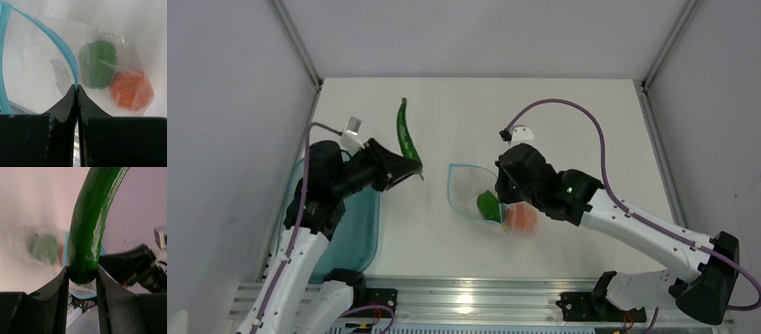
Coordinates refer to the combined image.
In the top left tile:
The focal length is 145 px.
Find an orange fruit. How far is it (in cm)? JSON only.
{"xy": [130, 89], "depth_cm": 29.9}
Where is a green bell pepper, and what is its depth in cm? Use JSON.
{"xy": [98, 65], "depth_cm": 32.0}
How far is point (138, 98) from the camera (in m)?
0.30
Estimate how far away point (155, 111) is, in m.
0.32
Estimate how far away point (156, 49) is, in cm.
30.3
